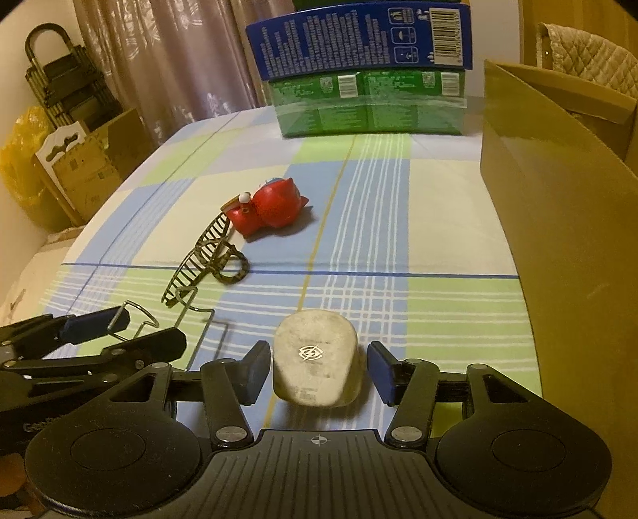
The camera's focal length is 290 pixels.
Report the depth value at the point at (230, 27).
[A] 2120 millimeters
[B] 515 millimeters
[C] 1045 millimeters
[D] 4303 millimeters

C

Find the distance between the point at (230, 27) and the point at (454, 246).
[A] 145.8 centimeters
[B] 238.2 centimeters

A

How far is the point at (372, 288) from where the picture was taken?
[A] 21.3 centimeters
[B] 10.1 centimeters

A

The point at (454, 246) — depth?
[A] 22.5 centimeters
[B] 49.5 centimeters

A

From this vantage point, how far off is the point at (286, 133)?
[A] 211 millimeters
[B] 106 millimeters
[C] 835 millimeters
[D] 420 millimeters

D

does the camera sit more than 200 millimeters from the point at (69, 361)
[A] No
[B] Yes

A

